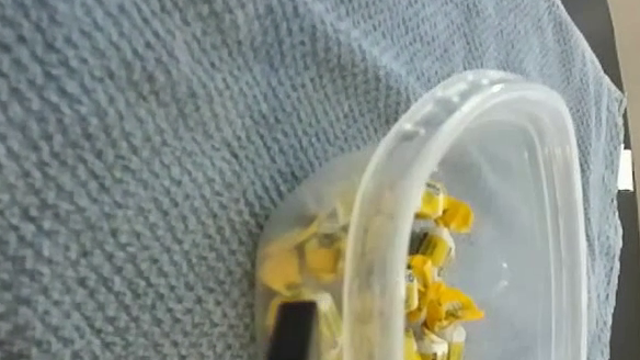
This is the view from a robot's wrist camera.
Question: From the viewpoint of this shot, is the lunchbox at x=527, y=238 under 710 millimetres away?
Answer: yes

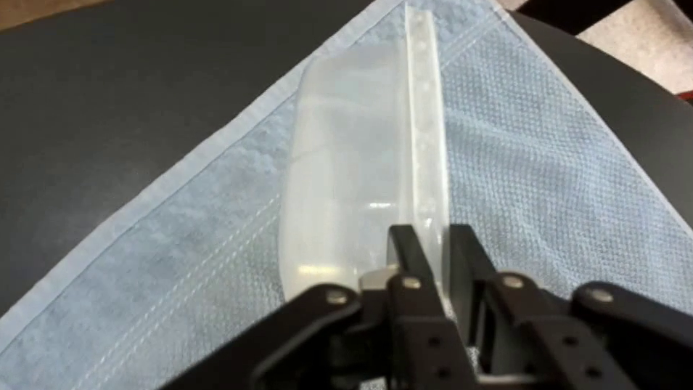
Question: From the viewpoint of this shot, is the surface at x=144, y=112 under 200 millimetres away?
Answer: no

